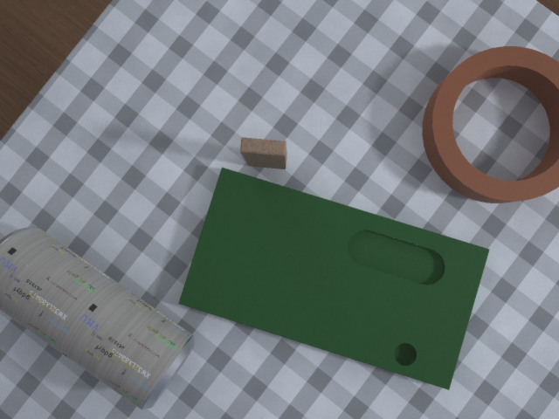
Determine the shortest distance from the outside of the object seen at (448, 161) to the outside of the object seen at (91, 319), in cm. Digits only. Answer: 19.7
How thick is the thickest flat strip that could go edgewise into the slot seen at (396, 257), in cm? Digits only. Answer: 2.4
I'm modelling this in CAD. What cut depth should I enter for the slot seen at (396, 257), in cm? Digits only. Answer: 0.4
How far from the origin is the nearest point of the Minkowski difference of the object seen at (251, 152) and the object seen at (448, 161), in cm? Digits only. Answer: 9.6
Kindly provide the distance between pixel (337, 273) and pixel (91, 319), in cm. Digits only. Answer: 15.6
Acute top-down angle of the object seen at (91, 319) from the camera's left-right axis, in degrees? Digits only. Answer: 34
